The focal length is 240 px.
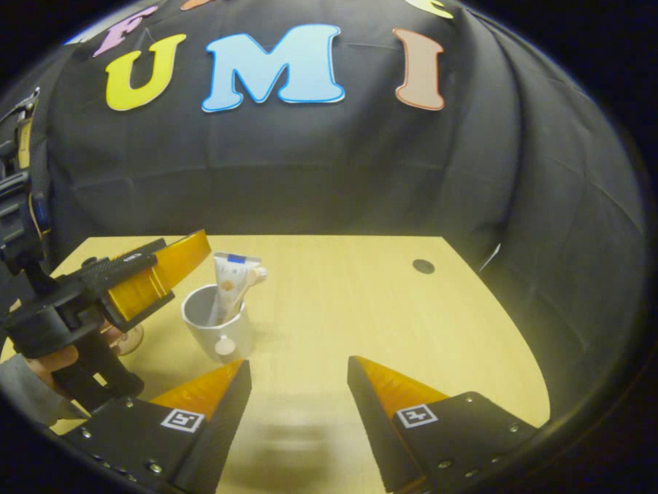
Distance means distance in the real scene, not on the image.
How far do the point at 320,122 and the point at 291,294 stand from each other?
43.4cm

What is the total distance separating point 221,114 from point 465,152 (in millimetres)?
643

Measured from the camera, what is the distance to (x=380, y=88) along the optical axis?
42.7cm

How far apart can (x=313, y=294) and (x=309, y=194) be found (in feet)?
0.976

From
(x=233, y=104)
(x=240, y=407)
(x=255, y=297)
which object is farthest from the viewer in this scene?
(x=233, y=104)

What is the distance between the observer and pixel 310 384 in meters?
0.254

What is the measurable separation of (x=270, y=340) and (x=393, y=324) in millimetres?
197

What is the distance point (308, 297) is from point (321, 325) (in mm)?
71

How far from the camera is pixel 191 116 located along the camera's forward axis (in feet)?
1.426

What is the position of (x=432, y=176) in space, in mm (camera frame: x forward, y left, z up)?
(563, -284, 214)

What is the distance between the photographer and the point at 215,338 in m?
0.226

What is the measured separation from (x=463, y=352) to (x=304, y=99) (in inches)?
25.65

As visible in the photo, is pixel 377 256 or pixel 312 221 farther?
pixel 312 221

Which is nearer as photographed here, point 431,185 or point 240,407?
point 240,407

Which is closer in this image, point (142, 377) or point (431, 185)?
point (142, 377)

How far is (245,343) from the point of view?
26.0cm

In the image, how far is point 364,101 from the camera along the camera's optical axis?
17.60 inches

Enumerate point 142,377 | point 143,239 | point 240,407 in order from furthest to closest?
point 143,239
point 142,377
point 240,407

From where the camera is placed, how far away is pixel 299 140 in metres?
0.498

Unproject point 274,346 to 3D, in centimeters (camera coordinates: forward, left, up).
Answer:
(30.1, 7.5, -16.2)

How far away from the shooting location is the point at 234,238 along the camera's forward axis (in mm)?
556

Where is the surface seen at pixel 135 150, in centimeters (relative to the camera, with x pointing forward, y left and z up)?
(44.7, 54.3, 33.2)

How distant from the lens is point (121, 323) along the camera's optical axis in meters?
0.097
